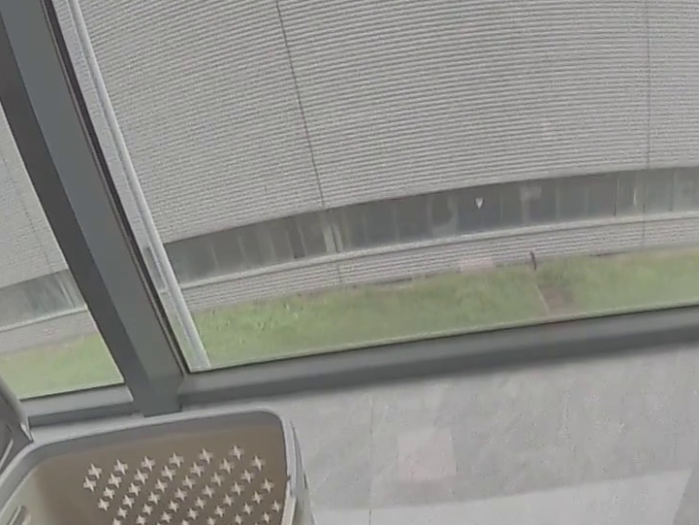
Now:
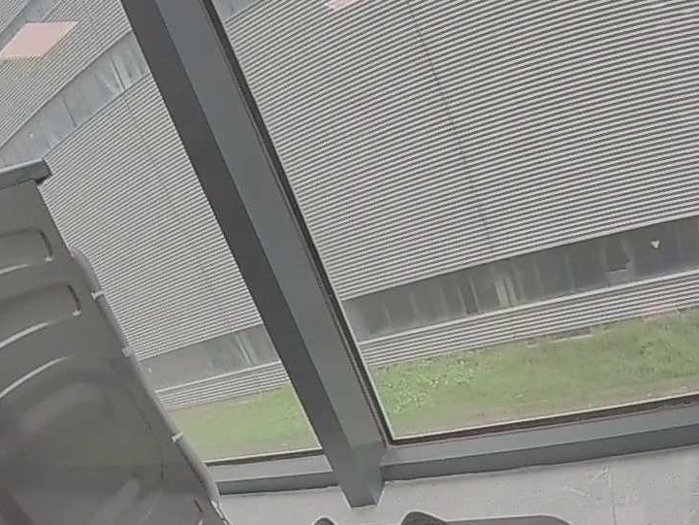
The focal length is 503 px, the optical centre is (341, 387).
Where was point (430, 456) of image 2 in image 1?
[222, 384]
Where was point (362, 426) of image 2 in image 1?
[159, 360]
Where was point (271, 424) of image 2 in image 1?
[81, 359]
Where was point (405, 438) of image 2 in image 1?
[202, 369]
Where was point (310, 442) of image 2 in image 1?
[114, 376]
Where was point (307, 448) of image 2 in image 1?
[112, 382]
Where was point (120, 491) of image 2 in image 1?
out of view
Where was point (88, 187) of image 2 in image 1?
out of view
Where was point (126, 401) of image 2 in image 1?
out of view
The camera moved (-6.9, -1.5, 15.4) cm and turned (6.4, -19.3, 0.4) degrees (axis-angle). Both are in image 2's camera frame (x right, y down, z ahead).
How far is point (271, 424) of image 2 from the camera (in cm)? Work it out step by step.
In image 1: (81, 359)
Lens distortion: too large to triangulate
Estimated depth ≈ 128.7 cm
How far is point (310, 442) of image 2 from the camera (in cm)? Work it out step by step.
In image 1: (114, 376)
Lens distortion: too large to triangulate
Estimated depth ≈ 126.8 cm
